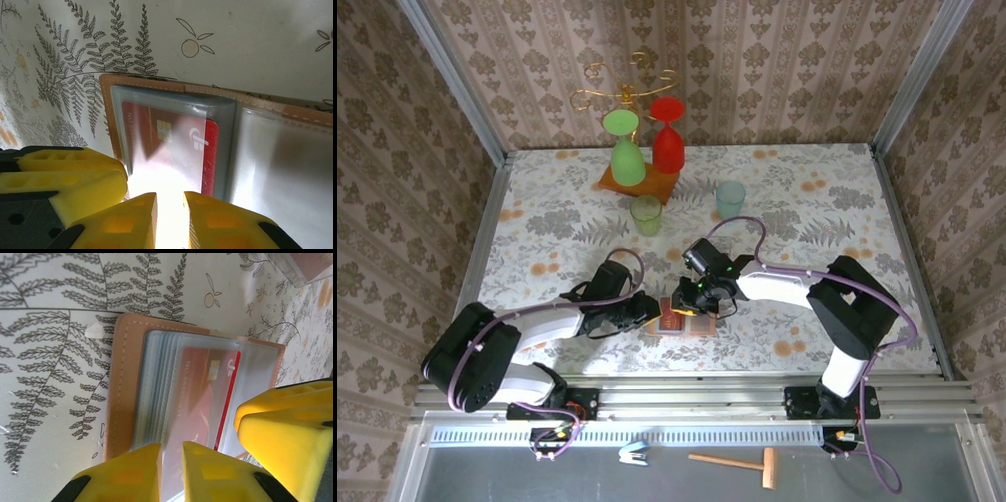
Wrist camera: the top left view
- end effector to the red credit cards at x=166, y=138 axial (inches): 0.7
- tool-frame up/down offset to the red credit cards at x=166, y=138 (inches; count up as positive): 0.9
